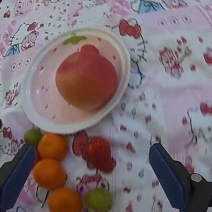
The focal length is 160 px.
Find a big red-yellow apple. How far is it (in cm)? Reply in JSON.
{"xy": [87, 77], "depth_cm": 18.9}
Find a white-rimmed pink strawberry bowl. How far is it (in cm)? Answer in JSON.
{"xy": [36, 95], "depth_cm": 28.5}
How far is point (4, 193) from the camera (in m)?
0.061
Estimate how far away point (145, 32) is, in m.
0.231
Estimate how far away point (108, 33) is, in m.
0.256
